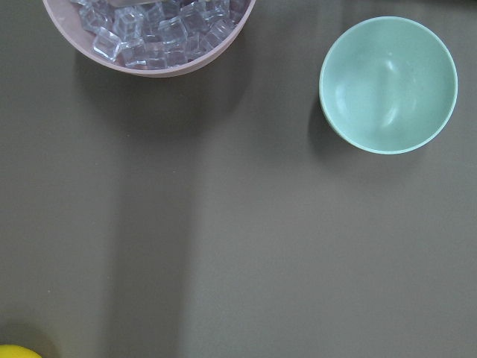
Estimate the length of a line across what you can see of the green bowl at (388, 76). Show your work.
True span ≈ 13.6 cm
Edges: (388, 16), (388, 154)
Span in pixels = 154 - 16 = 138 px
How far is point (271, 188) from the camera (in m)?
0.398
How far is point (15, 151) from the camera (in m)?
0.398
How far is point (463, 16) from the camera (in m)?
0.396
